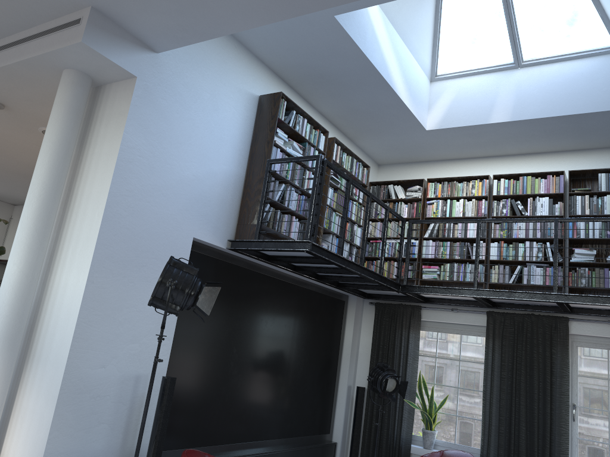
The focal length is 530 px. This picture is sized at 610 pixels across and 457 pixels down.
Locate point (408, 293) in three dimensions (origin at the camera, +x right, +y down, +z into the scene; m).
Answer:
(1.26, 1.05, 6.45)

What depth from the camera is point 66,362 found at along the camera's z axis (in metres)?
3.72

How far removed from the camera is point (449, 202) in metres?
7.20

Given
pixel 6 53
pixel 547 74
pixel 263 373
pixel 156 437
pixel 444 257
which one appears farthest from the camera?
pixel 444 257

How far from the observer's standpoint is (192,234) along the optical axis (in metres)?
4.80

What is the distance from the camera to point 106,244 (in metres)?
4.02

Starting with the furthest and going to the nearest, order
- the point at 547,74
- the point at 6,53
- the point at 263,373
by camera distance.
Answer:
the point at 547,74 > the point at 263,373 > the point at 6,53

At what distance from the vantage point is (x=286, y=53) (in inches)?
218

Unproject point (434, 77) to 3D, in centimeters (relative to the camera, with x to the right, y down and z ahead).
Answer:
(170, -171, 694)

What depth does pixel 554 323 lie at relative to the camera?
6257mm

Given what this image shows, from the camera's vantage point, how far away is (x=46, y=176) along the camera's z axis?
4.09 metres

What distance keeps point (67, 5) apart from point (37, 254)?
191 centimetres

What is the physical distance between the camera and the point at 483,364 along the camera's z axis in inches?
266

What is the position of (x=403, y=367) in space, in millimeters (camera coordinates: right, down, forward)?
(1304, 2120, 6984)

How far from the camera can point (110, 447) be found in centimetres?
400

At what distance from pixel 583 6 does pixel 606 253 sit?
9.31 ft

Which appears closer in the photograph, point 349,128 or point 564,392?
point 564,392

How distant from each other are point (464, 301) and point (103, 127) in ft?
16.2

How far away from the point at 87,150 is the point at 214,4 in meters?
1.64

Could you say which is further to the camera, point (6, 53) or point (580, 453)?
point (580, 453)

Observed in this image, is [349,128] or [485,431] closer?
[485,431]

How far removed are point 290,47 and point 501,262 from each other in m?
3.74

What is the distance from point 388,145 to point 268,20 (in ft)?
13.0
